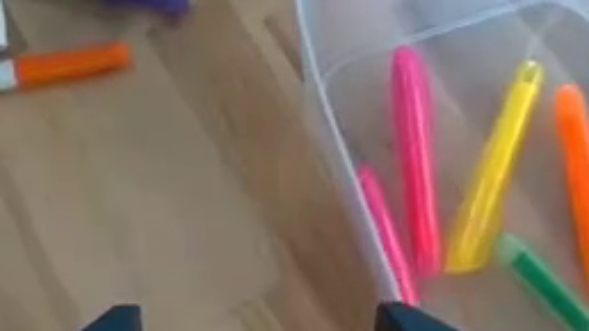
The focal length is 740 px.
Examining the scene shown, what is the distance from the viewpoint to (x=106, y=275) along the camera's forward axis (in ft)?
0.91

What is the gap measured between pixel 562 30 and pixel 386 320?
24.4 centimetres

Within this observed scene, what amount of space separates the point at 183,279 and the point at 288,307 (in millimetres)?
41

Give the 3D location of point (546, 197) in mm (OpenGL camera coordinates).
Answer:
(94, -13, -295)

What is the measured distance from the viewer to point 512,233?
11.43 inches

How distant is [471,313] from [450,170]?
5.5 centimetres

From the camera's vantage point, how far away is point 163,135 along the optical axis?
0.967 feet

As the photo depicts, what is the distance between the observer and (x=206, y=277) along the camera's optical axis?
28.0 centimetres

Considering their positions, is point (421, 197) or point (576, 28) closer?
point (421, 197)

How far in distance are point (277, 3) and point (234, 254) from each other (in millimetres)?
107

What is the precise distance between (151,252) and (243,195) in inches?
1.65

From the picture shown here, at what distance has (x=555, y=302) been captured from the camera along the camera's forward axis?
283 mm

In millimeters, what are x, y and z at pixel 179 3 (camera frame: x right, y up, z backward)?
(-48, 66, -306)

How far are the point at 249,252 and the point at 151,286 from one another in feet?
0.13

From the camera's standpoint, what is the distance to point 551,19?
1.038ft

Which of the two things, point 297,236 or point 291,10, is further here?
point 291,10

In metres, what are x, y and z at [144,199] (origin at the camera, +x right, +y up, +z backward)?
(-0.059, -0.014, -0.287)

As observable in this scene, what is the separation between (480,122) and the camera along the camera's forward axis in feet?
0.99

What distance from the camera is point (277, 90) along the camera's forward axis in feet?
0.99

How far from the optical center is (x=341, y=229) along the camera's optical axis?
288mm

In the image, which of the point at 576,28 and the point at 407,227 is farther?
the point at 576,28
